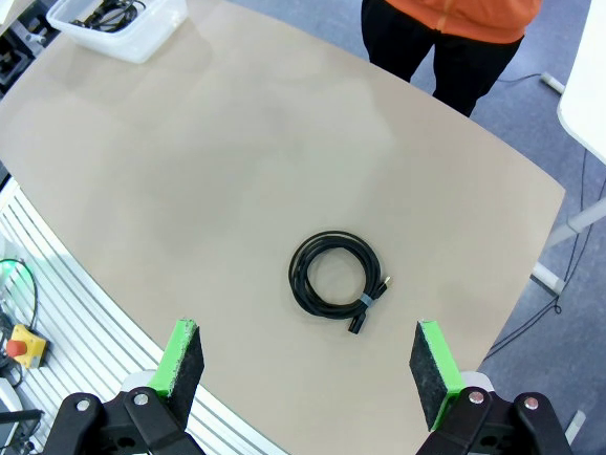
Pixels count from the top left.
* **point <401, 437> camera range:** 46.9 centimeters.
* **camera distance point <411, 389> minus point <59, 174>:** -15.6 centimeters.
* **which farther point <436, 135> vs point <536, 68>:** Point <536, 68>.
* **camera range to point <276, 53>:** 67.1 centimeters.
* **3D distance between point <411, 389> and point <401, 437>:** 7.3 centimeters.
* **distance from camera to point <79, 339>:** 69.5 centimeters.
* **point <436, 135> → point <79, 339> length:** 81.0 centimeters.
